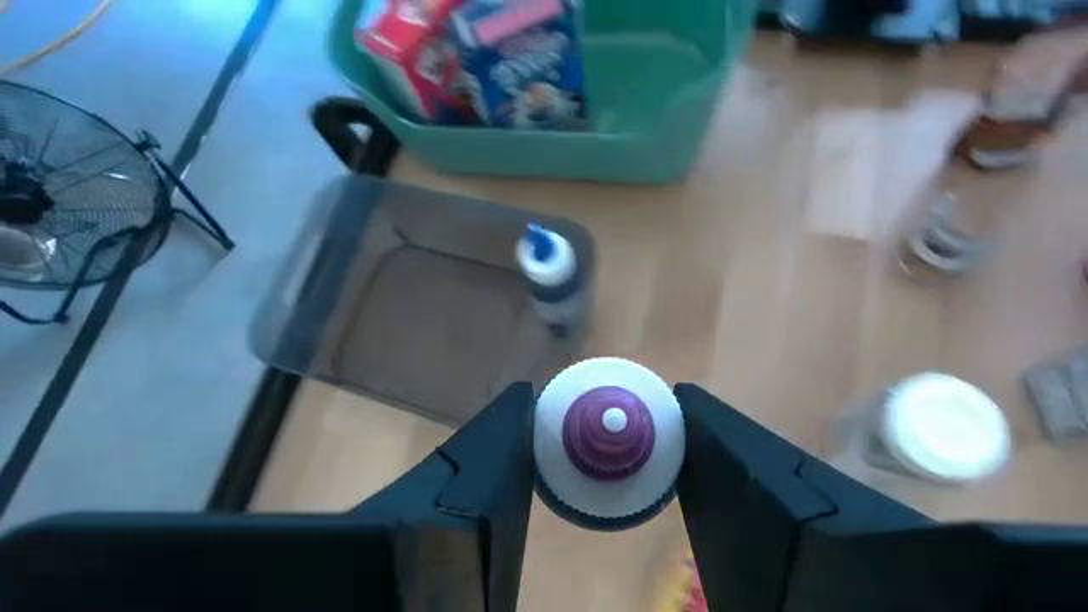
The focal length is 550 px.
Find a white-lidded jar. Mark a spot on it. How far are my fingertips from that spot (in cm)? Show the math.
Where the fingertips would meet: at (600, 408), depth ≈ 11.0 cm
White-lidded jar: at (923, 434), depth ≈ 23.6 cm
Ahead = object depth − fingertip depth = 23.6 − 11.0 = 12.6 cm
Right of the fingertips ≈ 15.2 cm
Down from the fingertips ≈ 3.4 cm
Straight-line distance = √(ahead² + right² + down²) = √(12.6² + 15.2² + 3.4²) = 20.0 cm
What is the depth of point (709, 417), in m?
0.087
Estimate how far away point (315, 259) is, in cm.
40.5
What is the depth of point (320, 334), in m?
0.407
